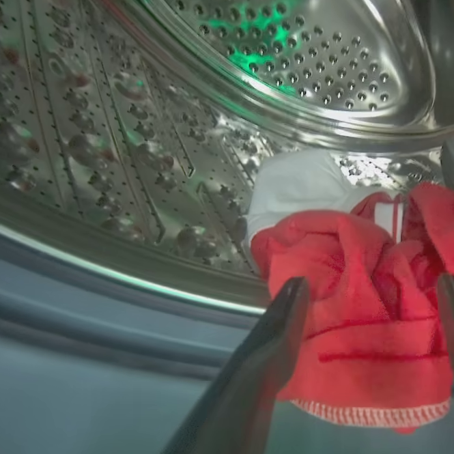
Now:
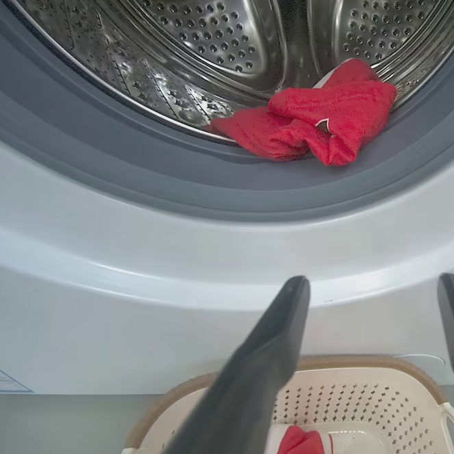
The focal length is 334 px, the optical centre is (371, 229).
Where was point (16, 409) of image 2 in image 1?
out of view
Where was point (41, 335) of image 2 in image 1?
out of view
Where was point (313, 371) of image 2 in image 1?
out of view
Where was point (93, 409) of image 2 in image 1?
out of view
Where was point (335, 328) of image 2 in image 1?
out of view
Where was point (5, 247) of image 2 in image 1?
out of view
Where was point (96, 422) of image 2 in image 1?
out of view
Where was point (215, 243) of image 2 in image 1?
out of view
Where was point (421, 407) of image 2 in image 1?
out of view
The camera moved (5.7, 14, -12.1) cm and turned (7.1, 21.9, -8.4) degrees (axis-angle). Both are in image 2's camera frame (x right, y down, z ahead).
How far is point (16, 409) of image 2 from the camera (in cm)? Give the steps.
Match in image 1: out of view, so can't triangulate
Depth ≈ 33.4 cm
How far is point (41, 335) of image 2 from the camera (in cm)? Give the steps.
Match in image 1: out of view, so can't triangulate
Depth ≈ 25.1 cm
